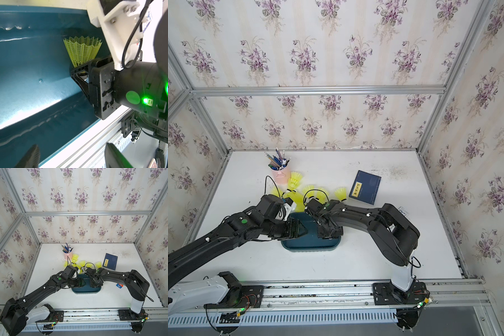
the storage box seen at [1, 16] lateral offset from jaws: left: 7 cm
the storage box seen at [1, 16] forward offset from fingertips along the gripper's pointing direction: 6 cm
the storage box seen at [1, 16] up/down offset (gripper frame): up: 9 cm
